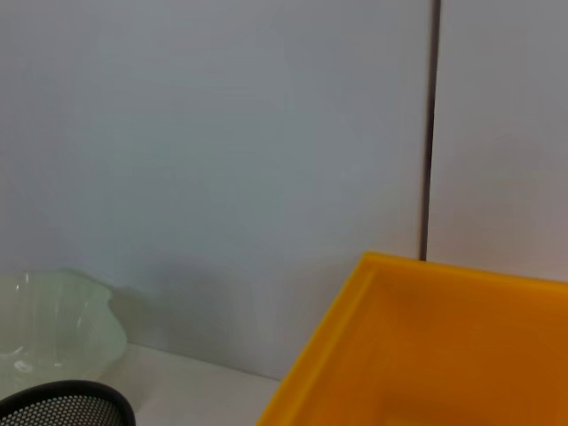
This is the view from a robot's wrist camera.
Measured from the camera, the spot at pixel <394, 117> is 0.289 metres away.
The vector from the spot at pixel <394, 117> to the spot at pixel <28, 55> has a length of 0.255 metres.
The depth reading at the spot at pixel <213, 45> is 0.311 metres.
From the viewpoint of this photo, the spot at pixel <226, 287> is 0.391 metres away.
